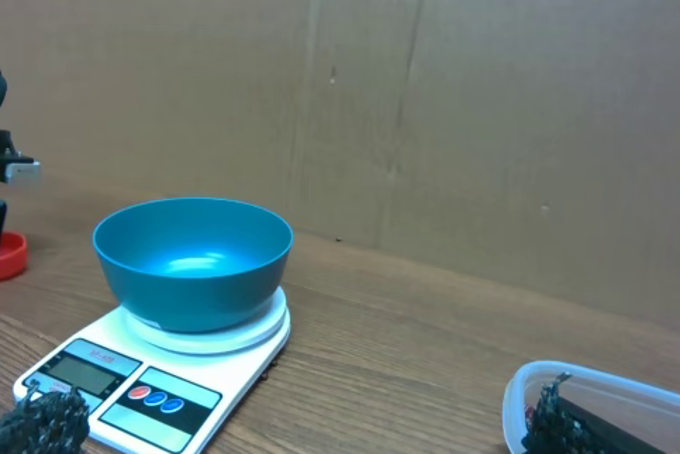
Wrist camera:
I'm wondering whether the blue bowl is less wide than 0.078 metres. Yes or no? no
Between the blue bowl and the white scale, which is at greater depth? blue bowl
